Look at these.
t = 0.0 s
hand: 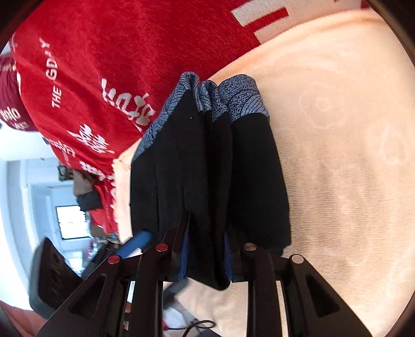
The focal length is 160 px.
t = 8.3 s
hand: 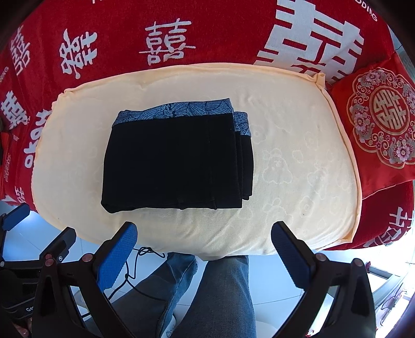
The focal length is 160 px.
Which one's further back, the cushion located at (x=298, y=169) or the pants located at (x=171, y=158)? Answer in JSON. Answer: {"estimate": "cushion"}
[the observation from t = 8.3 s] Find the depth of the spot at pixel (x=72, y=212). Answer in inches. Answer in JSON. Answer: {"estimate_in": 13.8}
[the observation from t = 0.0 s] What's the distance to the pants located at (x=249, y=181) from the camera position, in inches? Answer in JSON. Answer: {"estimate_in": 4.7}
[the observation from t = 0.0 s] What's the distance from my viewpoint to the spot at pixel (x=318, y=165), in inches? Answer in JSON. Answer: {"estimate_in": 4.3}
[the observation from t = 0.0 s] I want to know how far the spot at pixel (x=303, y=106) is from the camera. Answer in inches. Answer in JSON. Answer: {"estimate_in": 4.6}
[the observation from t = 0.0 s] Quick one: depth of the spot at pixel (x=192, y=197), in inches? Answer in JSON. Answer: {"estimate_in": 5.0}
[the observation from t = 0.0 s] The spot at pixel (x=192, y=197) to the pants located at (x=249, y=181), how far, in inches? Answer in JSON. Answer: {"estimate_in": 1.8}
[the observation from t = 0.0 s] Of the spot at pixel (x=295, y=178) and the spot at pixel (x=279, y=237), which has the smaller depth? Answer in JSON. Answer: {"estimate": "spot at pixel (x=279, y=237)"}
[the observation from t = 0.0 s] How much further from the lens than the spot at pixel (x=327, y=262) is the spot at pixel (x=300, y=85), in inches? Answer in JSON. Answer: {"estimate_in": 1.1}
